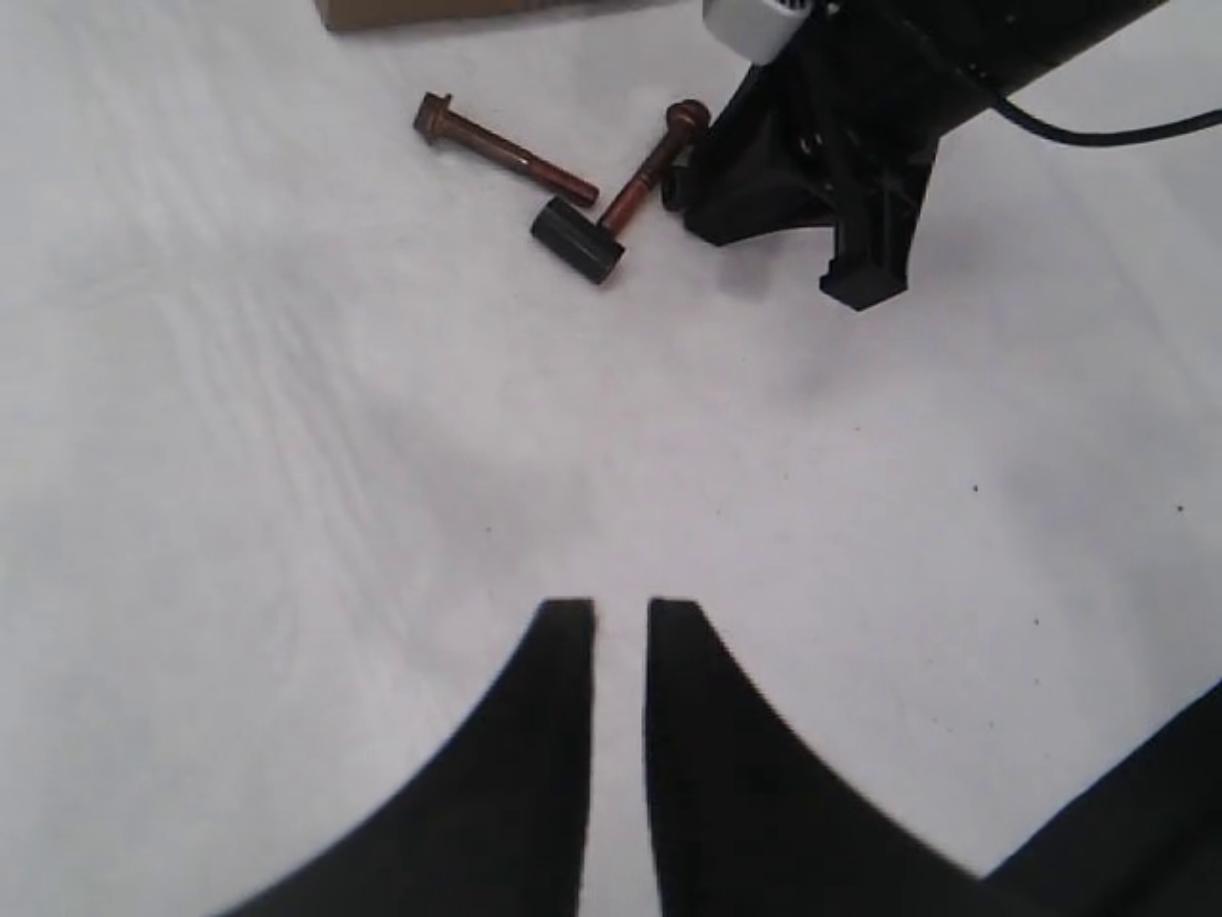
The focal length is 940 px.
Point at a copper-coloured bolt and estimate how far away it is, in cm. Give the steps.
Position in the image: (440, 123)
Endpoints: (418, 109), (583, 179)
Size in the image = √((583 − 418)² + (179 − 109)²) = 179 px
Real size ≈ 7.2 cm
Depth = focal length × real size / size in the image = 940 × 7.2 / 179 = 37.8 cm
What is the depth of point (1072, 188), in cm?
47.9
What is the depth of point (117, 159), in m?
0.337
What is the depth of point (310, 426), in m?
0.333
